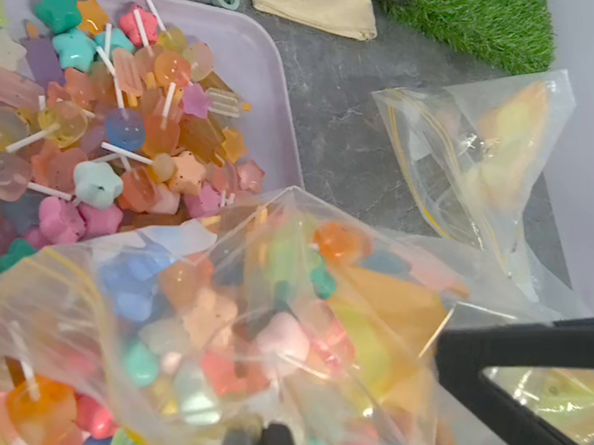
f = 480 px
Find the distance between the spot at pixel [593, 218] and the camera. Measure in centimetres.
It's about 63.7 cm away.
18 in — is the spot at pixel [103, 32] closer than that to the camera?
Yes.
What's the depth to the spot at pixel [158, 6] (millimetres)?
Close to 289 mm.
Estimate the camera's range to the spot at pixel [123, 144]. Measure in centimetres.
It's 23.6 cm away.
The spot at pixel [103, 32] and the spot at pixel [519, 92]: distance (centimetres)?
Best guess: 36.1 cm.
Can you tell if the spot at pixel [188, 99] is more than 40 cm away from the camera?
No.
